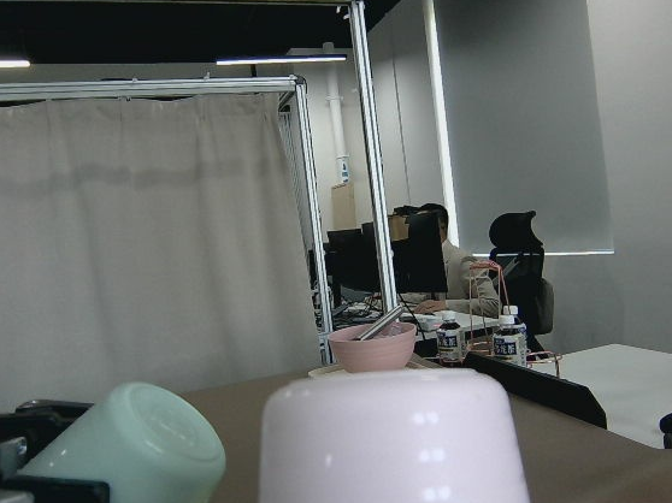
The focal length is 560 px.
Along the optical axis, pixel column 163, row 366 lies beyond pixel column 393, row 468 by 172 cm.
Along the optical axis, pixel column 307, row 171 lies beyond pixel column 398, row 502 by 195 cm.
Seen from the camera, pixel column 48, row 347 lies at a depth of 172 cm.
